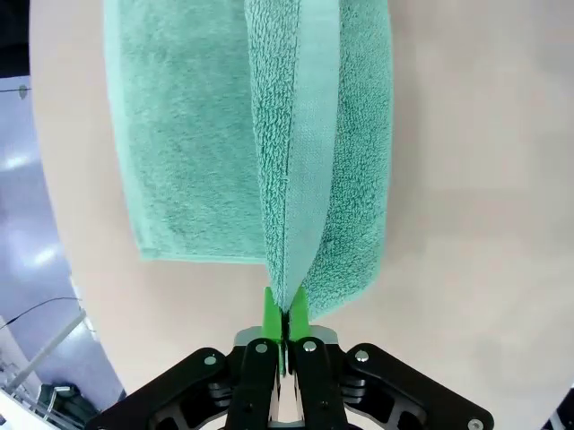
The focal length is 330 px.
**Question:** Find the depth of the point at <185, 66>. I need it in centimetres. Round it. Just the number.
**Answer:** 20

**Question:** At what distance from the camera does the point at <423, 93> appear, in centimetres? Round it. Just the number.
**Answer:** 18

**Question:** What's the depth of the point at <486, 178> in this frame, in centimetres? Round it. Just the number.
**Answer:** 19

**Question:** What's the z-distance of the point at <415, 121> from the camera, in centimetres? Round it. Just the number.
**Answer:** 19

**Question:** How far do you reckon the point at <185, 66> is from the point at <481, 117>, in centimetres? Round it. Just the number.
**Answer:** 20

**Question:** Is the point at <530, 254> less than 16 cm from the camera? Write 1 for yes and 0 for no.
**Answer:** 0

